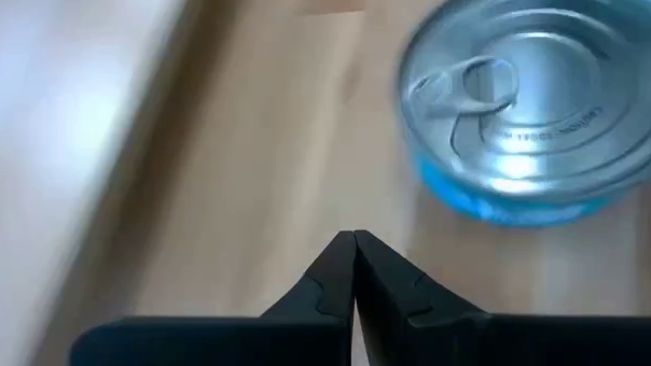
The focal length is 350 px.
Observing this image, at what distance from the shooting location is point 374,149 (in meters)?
0.15

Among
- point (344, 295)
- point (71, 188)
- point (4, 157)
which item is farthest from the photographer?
point (4, 157)

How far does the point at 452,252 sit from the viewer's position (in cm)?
12.8

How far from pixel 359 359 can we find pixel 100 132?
0.462ft

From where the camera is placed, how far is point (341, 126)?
16.2cm

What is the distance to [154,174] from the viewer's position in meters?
0.19

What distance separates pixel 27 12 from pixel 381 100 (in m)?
0.22

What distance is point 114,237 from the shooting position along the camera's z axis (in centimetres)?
18.6

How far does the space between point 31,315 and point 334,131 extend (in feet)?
0.46

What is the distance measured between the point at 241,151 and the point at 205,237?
0.151ft

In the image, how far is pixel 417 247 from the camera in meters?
0.13

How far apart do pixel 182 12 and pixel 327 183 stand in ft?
0.37

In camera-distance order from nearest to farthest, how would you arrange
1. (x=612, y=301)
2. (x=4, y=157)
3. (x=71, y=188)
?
1. (x=612, y=301)
2. (x=71, y=188)
3. (x=4, y=157)

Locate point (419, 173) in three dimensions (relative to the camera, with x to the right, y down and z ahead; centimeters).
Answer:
(3.8, -0.4, 14.2)

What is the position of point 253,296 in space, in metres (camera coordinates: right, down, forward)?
(-0.031, 0.049, 0.148)

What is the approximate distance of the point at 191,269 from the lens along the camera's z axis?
0.536 feet

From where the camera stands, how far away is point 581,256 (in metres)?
0.11

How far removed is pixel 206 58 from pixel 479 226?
178mm

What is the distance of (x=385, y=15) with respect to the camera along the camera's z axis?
17.6 centimetres

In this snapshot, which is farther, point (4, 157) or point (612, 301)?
point (4, 157)

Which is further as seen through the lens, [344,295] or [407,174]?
[407,174]

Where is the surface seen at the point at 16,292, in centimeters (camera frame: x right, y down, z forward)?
(-11.9, 4.2, 13.3)

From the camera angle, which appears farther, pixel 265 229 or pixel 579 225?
pixel 265 229
